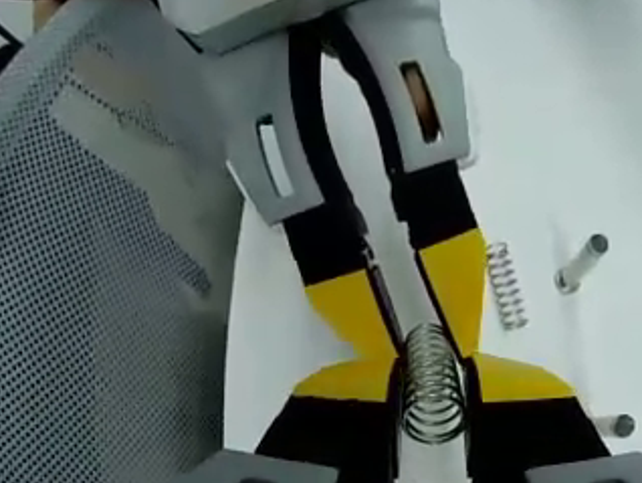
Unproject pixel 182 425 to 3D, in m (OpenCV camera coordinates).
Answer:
(-0.099, 0.126, 0.265)

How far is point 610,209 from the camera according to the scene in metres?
0.240

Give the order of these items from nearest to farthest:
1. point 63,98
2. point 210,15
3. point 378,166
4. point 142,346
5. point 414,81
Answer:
point 210,15
point 414,81
point 63,98
point 142,346
point 378,166

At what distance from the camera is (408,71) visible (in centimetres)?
12.4

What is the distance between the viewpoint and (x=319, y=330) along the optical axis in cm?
25.3

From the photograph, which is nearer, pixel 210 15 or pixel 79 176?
pixel 210 15

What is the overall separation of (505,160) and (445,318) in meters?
0.188

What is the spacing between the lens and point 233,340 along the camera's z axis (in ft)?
0.856

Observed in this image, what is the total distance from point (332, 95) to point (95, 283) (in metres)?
0.227

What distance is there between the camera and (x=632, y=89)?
27.5 cm

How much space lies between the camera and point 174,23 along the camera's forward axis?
101 millimetres

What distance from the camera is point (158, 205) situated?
0.282 metres

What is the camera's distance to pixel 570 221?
0.799 feet

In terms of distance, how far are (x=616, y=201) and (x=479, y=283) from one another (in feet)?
0.634

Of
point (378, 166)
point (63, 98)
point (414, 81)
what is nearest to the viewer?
point (414, 81)

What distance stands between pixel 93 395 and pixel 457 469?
0.200 meters

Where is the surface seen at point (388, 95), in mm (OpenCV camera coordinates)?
(20, -44, 125)

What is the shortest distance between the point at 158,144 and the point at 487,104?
0.247 m

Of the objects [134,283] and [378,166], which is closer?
[134,283]

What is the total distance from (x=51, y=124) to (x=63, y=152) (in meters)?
0.018

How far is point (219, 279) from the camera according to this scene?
33.3 cm

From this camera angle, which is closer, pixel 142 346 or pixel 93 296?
pixel 93 296

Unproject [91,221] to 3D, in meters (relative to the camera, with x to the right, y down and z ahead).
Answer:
(-0.138, -0.007, 0.231)
